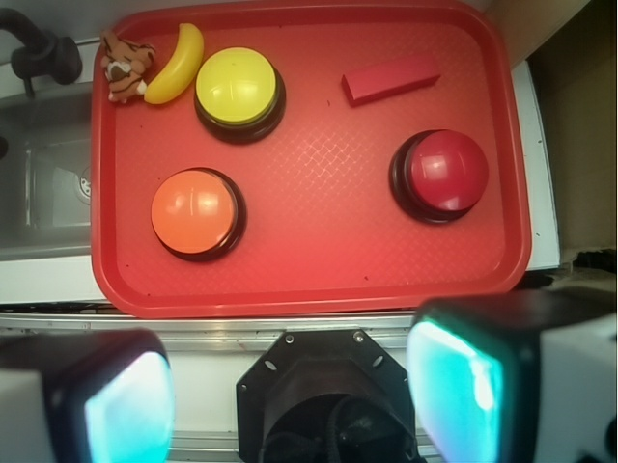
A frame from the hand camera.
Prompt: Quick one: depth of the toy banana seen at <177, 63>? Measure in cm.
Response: 29.9 cm

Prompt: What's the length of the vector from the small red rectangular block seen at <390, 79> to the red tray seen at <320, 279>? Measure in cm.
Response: 20.4 cm

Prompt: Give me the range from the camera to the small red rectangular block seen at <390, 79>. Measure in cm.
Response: 30.2 cm

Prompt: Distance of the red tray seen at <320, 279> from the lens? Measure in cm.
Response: 30.1 cm

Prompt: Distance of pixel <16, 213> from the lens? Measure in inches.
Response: 12.2 in

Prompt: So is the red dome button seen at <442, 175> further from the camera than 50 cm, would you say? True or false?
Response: False

